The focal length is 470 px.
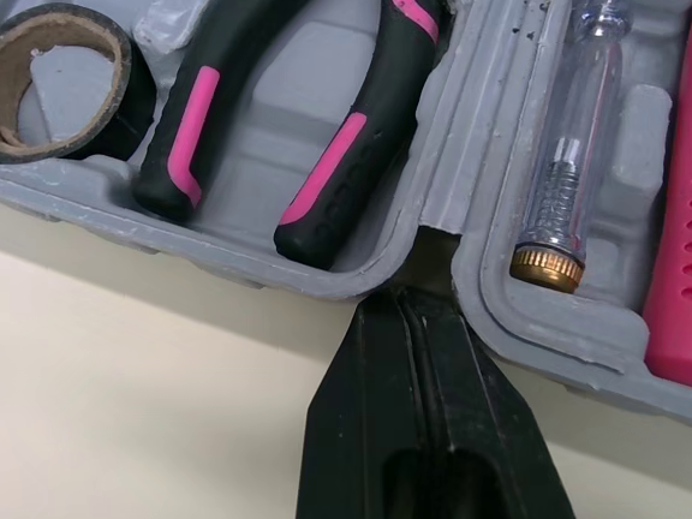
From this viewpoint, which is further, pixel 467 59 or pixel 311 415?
pixel 467 59

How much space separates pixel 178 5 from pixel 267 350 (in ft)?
0.276

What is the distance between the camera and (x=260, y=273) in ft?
0.278

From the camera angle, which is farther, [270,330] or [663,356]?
[270,330]

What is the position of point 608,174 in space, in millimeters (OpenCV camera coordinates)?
(54, -17, 95)

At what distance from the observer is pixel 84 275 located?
10.6 cm

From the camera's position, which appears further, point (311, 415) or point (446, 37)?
point (446, 37)

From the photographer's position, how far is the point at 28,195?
0.298ft

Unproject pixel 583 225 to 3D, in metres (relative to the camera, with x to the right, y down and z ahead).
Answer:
(0.046, -0.007, 0.090)

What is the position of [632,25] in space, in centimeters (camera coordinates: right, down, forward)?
(6.6, -5.4, 10.5)

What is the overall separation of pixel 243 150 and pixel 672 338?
91 millimetres

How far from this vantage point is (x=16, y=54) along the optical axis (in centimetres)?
11.3

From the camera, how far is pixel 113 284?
10.5cm

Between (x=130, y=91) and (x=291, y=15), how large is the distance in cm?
4.2

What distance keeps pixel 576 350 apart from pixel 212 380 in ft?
0.227

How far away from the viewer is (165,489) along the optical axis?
92 mm

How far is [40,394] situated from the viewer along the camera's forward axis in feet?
0.325

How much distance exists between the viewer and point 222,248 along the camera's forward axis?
0.286ft

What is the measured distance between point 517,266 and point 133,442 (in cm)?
8.2

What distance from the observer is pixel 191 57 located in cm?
10.2
